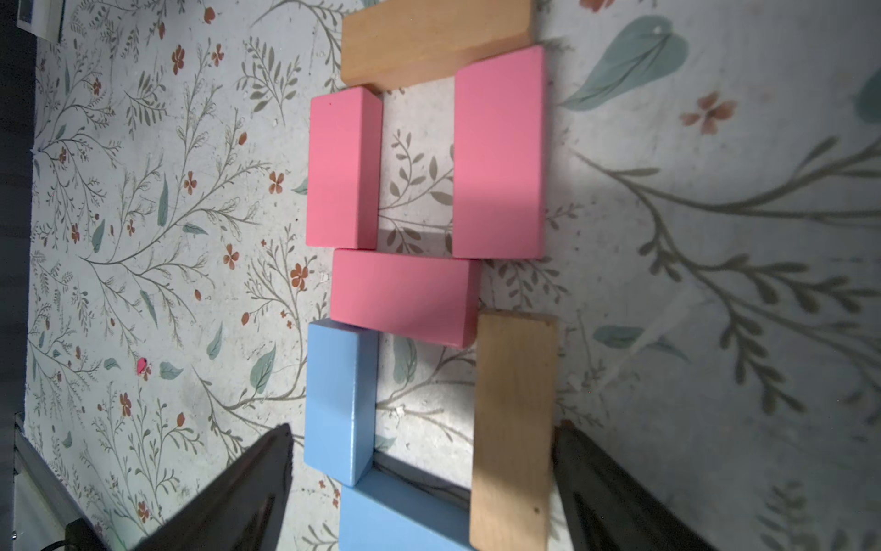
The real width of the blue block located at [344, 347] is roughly 1.2 inches.
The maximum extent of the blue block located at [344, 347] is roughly 2.4 inches.
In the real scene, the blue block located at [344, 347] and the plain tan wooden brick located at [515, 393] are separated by 2.7 inches, point to point.
